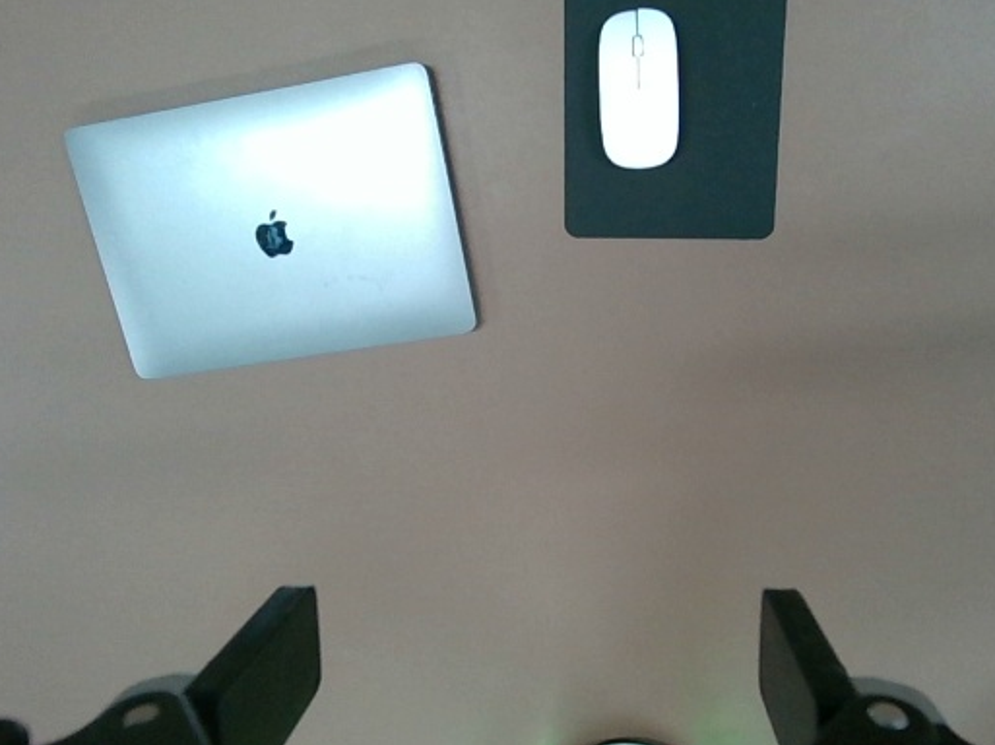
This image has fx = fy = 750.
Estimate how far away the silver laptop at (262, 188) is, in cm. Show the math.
Real span ~ 21.2 cm
Edges: (245, 95), (295, 356)
Span in pixels = sqrt((295 - 245)**2 + (356 - 95)**2) = 266 px
Depth = focal length * real span / span in pixels = 750 * 21.2 / 266 = 59.8 cm
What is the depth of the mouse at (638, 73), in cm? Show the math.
Real span ~ 11.4 cm
Edges: (638, 8), (638, 167)
Span in pixels = 167 - 8 = 159 px
Depth = focal length * real span / span in pixels = 750 * 11.4 / 159 = 53.8 cm
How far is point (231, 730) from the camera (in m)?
0.12
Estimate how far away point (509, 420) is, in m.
0.64
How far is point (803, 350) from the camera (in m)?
0.61
